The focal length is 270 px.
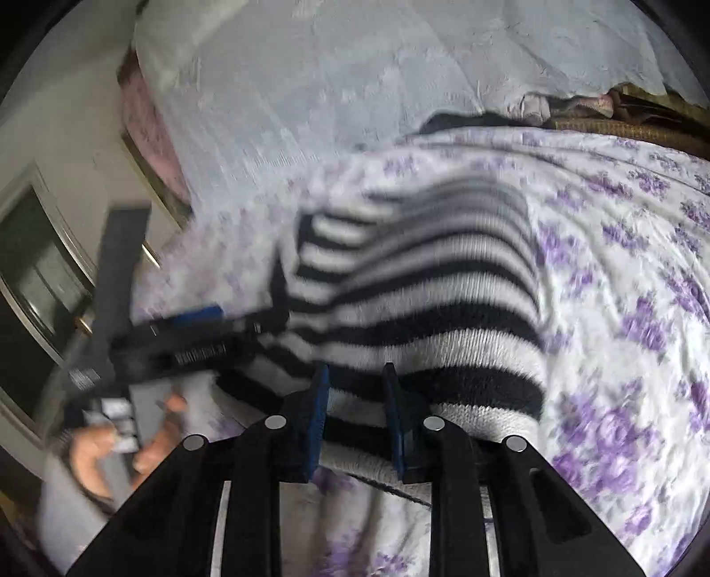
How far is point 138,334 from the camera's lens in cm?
12.1

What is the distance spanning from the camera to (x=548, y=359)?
0.117 meters

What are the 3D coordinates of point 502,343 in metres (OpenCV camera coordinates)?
(0.058, 0.017, 0.097)

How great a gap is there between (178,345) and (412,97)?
0.615 metres

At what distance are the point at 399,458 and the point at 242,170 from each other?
2.904ft

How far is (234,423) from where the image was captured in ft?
0.594

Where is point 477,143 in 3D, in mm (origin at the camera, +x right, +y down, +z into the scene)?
(188, -244, 342)

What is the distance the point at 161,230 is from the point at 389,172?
4.999 ft

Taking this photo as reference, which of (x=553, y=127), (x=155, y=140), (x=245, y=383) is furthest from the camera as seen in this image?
(x=155, y=140)

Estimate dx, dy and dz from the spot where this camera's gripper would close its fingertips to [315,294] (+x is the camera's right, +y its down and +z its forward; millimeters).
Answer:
(-37, -41, 107)

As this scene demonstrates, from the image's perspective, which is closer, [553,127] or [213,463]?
[213,463]

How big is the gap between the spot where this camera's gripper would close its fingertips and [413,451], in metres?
0.063

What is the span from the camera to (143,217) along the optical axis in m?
0.117

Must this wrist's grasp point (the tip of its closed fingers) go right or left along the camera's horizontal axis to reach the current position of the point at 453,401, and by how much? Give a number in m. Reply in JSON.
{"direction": "right", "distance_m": 0.034}

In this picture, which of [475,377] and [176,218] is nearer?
[475,377]

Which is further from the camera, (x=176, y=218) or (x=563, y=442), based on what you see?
(x=176, y=218)

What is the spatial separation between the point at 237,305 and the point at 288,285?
77 mm

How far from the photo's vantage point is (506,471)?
55 mm

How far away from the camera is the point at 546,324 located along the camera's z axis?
13.3 centimetres

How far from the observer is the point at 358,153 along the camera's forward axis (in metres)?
0.505

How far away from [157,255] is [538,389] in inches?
68.36

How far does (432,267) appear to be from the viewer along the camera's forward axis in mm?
139

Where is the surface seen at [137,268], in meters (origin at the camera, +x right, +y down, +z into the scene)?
(-0.124, -0.018, 0.116)

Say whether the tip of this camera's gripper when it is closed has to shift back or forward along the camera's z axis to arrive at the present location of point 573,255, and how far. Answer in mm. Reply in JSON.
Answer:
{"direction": "forward", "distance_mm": 29}

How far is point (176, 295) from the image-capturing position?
0.458 metres

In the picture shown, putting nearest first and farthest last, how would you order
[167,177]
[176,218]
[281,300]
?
[281,300], [167,177], [176,218]

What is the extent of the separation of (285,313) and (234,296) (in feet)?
0.533
